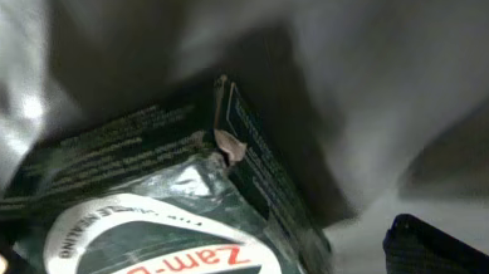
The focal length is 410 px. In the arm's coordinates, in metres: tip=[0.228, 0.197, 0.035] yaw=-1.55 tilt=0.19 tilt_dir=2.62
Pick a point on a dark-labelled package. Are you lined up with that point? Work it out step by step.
Dark-labelled package: pixel (152, 211)
Going straight down, the gripper lands at: (181, 237)
Gap right in the image ≈ -0.006 m
Gap up in the image ≈ 0.015 m
Image right, in the arm's axes = (cos(yaw), sin(yaw)) = (cos(-1.55), sin(-1.55)) = (0.021, -1.000)
Image up, in the arm's axes = (-sin(yaw), cos(yaw)) = (1.000, 0.021)
Move = gap right × image right + gap up × image up = -0.006 × (0.021, -1.000) + 0.015 × (1.000, 0.021) = (0.015, 0.006) m
Goal = tip + move = (0.228, 0.197) + (0.015, 0.006) = (0.243, 0.203) m
Length of the move = √(0.015² + 0.006²) = 0.016 m
Lined up (within 0.02 m)? 0.016 < 0.02, so yes
